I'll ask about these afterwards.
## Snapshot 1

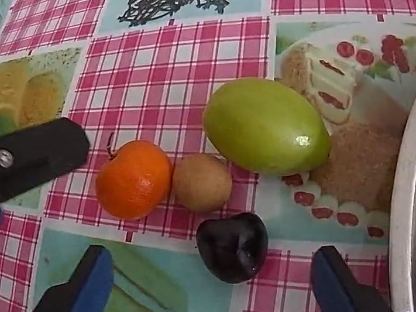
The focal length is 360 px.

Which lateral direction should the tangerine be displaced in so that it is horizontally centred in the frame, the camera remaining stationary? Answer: Right.
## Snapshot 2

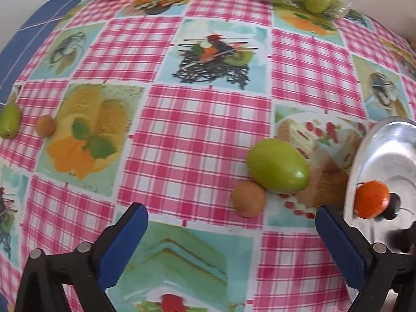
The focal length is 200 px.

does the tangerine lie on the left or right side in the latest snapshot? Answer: Right.
